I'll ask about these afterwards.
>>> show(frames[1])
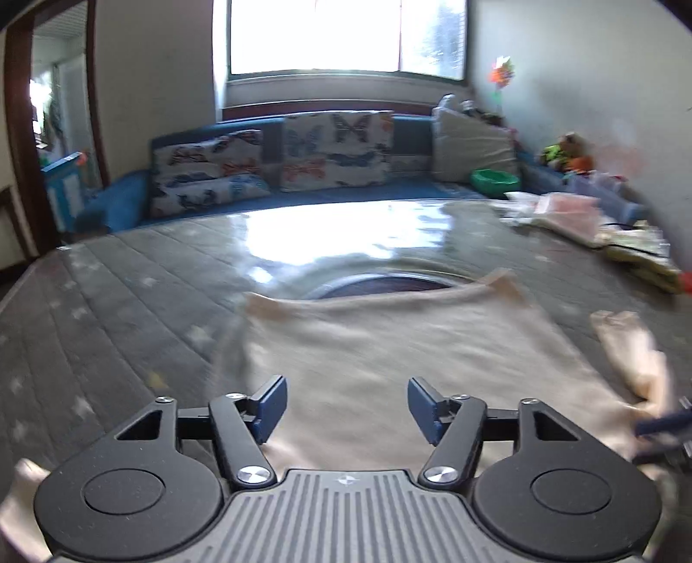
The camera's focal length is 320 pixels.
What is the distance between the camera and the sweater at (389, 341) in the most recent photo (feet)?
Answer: 0.9
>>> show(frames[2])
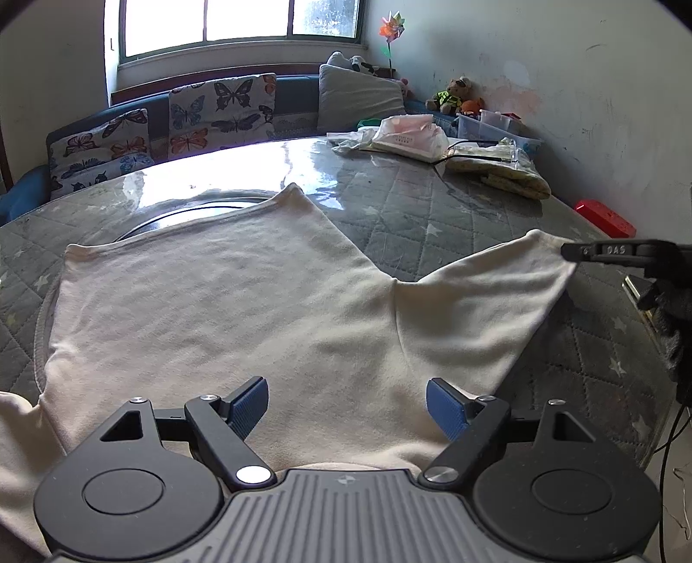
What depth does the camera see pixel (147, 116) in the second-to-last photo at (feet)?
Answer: 4.4
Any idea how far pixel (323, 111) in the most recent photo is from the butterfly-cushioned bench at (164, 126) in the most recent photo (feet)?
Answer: 3.0
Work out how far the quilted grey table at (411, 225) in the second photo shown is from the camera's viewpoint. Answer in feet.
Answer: 1.1
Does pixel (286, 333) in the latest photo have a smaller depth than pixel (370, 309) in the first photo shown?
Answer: yes
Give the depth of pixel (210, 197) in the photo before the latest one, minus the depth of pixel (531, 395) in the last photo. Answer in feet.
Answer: 3.8
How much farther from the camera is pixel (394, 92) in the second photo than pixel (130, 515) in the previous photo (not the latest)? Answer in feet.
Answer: 5.6
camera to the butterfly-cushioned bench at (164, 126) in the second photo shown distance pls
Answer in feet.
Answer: 4.3
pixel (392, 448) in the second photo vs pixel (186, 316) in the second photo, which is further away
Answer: pixel (186, 316) in the second photo
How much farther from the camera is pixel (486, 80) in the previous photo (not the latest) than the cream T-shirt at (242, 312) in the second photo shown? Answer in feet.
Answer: 5.9
